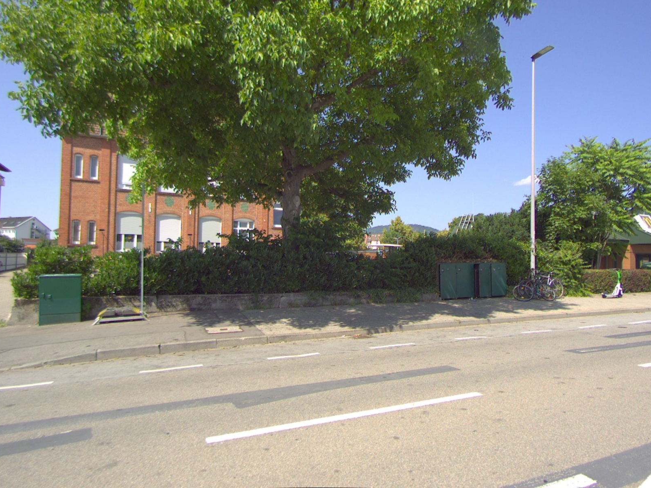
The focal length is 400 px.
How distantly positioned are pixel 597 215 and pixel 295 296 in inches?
597

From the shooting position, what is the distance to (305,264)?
11669mm

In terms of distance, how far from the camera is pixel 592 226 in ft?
60.2

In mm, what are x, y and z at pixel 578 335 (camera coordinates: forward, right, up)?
(7995, 5036, -1756)

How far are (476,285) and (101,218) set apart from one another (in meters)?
24.6

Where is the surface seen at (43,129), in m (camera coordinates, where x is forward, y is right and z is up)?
(8.60, -6.07, 2.35)

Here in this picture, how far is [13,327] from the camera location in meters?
8.65

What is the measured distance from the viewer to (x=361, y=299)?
12413 millimetres

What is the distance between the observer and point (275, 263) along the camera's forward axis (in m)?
11.4

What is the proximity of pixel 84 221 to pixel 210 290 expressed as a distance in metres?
21.1

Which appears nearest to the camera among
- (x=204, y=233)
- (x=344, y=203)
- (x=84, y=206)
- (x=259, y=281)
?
(x=259, y=281)

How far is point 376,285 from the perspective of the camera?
12.9 m

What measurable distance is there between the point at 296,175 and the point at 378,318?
5320 millimetres

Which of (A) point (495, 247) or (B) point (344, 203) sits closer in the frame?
(A) point (495, 247)

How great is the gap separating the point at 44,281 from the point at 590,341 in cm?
1116

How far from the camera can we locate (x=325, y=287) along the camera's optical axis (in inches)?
475

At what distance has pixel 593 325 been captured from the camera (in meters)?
9.38

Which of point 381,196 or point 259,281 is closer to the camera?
point 259,281

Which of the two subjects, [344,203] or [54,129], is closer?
[54,129]

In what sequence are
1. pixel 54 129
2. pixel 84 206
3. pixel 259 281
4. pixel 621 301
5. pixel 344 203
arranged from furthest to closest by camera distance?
1. pixel 84 206
2. pixel 344 203
3. pixel 621 301
4. pixel 259 281
5. pixel 54 129

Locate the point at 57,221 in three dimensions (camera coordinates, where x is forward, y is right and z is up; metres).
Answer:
(26.24, -17.64, 1.39)

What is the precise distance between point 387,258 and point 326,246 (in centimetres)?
201

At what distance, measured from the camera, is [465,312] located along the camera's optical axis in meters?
10.9
